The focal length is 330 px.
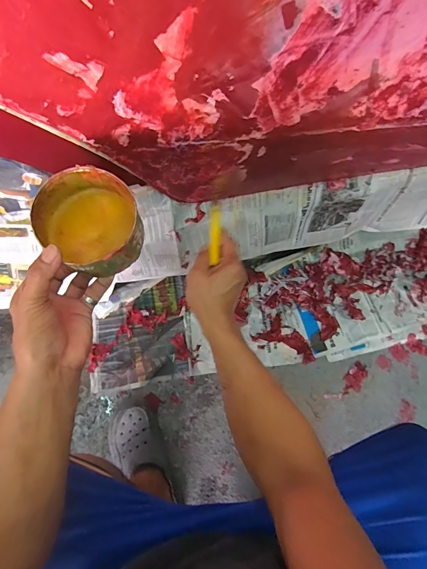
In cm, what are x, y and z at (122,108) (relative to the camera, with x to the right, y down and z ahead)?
(-9.5, -18.3, 34.0)

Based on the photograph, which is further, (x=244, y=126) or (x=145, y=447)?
(x=145, y=447)

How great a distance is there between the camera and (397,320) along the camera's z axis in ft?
2.798

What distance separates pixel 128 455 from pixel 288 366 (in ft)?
1.375

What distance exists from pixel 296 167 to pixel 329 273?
1.468 feet

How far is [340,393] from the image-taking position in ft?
2.622

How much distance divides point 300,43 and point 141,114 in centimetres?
17.5

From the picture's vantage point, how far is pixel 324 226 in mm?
740

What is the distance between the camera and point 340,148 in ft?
1.580

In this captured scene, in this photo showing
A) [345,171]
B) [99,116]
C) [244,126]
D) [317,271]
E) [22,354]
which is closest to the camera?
[22,354]

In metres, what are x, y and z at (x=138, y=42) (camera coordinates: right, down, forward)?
(-0.066, -0.213, 0.289)

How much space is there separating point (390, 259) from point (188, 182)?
69.0cm

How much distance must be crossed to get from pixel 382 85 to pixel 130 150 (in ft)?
1.018

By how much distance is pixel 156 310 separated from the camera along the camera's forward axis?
88.1cm

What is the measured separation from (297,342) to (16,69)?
2.474 ft

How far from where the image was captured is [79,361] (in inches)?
13.05

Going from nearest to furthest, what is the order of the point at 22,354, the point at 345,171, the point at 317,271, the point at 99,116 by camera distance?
1. the point at 22,354
2. the point at 99,116
3. the point at 345,171
4. the point at 317,271

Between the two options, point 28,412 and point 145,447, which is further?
point 145,447

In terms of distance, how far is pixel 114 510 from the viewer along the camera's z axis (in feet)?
1.291

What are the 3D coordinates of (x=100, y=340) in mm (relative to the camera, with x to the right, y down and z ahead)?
(-293, 146, 850)

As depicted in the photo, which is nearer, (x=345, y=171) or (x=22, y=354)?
(x=22, y=354)

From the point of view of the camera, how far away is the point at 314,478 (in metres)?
0.317

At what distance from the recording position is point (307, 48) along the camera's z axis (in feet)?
1.081
